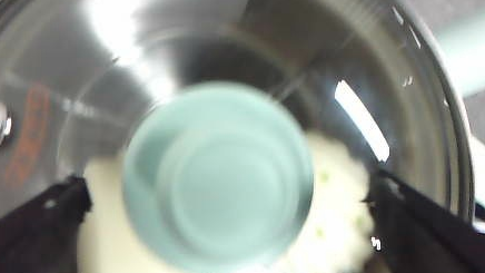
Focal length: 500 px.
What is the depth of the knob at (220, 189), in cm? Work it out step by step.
Physical span ≈ 4.2 cm
Opposite edges: (187, 89), (247, 268)
Span in the image = √((247 - 187)² + (268 - 89)²) = 189 px
Depth = focal length × physical span / span in the image = 500 × 4.2 / 189 = 11.1 cm
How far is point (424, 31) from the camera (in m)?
0.158
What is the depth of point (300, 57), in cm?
16.9
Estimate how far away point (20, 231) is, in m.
0.093
